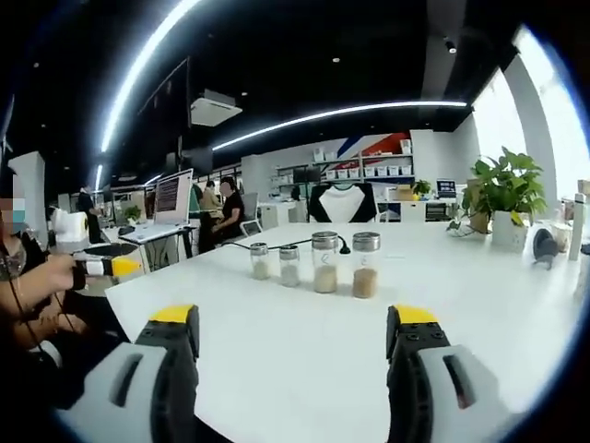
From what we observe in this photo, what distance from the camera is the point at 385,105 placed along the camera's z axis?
9.410 ft

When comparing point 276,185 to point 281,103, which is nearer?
point 281,103

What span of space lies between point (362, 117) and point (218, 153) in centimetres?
422.4

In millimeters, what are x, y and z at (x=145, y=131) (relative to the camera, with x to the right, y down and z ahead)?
(-805, -487, 751)

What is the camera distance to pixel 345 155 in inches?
198.49

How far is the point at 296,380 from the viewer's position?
171 mm

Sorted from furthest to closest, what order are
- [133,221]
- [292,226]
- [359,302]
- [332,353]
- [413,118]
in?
[413,118] → [133,221] → [292,226] → [359,302] → [332,353]

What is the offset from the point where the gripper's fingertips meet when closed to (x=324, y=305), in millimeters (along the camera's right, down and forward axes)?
(49, 103, 210)

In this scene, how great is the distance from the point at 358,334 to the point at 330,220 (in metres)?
1.084

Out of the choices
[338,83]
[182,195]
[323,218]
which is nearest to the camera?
[182,195]

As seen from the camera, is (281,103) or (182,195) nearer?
(182,195)

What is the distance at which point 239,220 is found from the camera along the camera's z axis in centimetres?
227.3

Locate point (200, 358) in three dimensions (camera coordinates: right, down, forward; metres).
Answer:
(-0.129, 0.194, 0.200)

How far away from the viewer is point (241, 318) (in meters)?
0.309

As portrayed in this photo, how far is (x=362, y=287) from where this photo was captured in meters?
0.339

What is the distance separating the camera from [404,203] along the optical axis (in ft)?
8.016

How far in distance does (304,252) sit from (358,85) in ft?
10.866

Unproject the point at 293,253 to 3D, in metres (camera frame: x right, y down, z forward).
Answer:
(0.002, 0.071, 0.419)

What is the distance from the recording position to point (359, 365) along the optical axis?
0.181 metres

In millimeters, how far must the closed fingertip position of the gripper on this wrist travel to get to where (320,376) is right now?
138

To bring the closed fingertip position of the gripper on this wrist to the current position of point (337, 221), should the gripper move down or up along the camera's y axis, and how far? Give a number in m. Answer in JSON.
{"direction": "up", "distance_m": 0.047}

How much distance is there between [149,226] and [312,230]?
34.54 inches

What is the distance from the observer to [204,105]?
2.457 meters

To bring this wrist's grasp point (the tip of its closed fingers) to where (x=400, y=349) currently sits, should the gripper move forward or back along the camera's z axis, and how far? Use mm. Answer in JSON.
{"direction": "back", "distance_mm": 66}

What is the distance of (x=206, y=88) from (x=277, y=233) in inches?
111.63

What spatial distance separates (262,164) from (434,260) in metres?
5.643

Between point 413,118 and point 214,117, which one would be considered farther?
point 413,118
